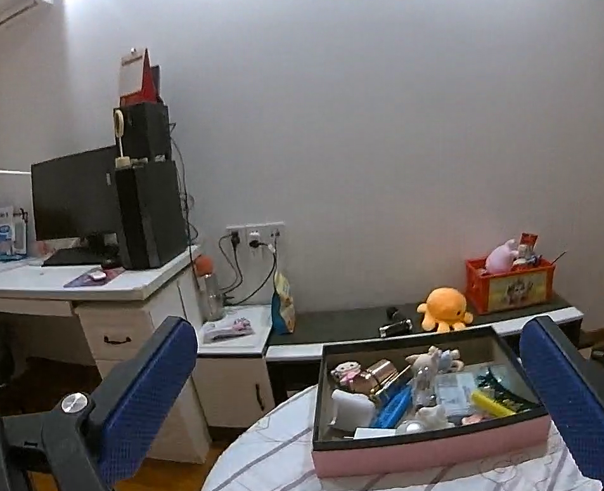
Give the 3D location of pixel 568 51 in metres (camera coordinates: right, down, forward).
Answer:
(1.150, -0.836, 1.254)

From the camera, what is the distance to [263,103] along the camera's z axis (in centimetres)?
145.6

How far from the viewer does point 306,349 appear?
131.2 centimetres

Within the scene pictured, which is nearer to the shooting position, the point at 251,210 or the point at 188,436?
the point at 188,436

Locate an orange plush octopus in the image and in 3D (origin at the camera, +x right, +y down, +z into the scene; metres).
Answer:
(445,309), at (0.486, 0.226, 1.265)

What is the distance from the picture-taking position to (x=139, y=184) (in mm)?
1243

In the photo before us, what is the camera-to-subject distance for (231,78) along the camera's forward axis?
144.6 centimetres

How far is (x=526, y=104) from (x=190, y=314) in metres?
1.580

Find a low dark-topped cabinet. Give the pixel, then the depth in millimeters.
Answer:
(346, 328), 1430 millimeters

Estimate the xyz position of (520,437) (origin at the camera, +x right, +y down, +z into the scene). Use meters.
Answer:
(0.240, 0.230, 0.361)

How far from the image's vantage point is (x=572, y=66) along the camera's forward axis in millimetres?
1270

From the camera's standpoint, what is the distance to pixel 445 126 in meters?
1.404

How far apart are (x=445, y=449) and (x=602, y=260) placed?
166.6 cm

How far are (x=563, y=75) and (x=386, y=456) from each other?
1.670 meters

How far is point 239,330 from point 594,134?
1703 millimetres

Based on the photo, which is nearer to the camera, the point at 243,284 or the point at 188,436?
the point at 188,436

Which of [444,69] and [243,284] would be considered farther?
[243,284]

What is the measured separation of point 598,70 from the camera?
4.107 feet

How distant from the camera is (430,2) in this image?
128.8 centimetres
